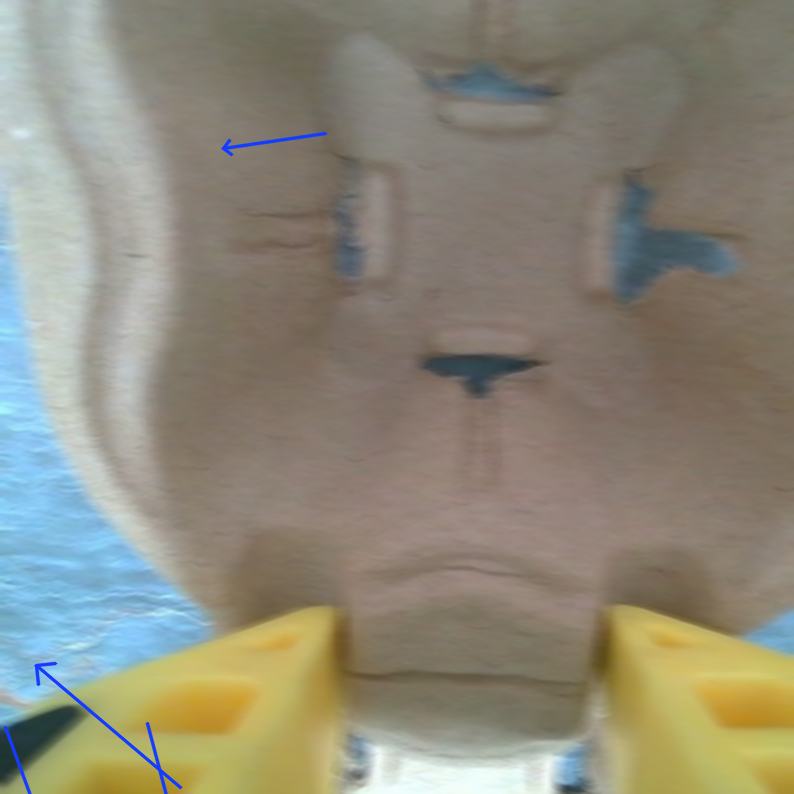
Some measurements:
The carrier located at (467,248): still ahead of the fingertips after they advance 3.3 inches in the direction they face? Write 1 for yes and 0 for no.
0
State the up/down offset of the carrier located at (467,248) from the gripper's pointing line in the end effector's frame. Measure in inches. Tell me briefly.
1.8 inches up.
